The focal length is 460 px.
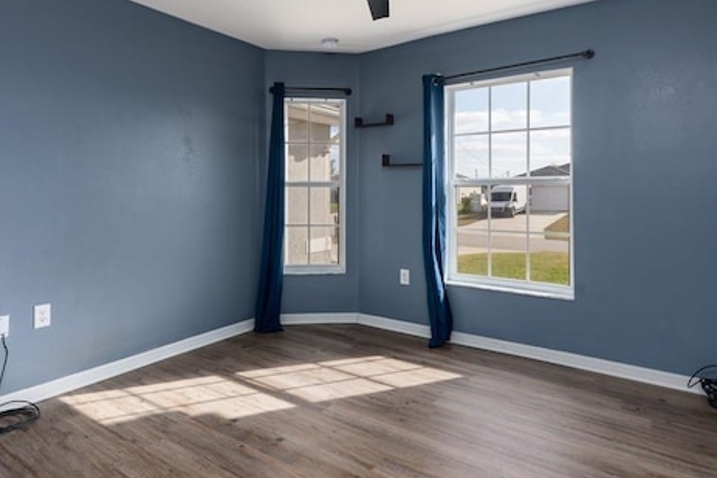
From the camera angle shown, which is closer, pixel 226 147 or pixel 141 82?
pixel 141 82

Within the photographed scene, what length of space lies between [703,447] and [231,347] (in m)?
2.91

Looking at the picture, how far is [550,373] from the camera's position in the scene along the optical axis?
3.28m

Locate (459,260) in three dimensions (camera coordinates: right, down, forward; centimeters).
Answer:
(83, 17, 398)

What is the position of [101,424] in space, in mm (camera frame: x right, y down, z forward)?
(-1359, 973, 2409)

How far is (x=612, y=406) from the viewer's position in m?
2.81

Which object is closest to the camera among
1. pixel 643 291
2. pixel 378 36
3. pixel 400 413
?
pixel 400 413

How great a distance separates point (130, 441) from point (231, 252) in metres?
1.87

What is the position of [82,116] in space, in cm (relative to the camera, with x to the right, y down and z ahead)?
(-174, -77, 275)

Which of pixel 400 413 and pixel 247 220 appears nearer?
pixel 400 413

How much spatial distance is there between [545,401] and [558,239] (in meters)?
1.20

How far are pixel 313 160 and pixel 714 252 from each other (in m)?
2.99

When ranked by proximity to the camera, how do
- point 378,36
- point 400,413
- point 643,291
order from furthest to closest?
point 378,36, point 643,291, point 400,413

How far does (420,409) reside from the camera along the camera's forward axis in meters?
2.71

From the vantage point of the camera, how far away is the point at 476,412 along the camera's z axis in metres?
2.69

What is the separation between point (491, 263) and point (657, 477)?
1865mm

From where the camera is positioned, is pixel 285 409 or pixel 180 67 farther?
pixel 180 67

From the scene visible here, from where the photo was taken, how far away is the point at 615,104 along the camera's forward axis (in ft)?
10.3

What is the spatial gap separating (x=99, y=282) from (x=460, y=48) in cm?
319

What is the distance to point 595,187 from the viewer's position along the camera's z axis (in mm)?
3262

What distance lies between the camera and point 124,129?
3000 mm

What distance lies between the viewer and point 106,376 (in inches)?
117

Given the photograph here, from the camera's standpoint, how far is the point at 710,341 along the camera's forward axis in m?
2.98
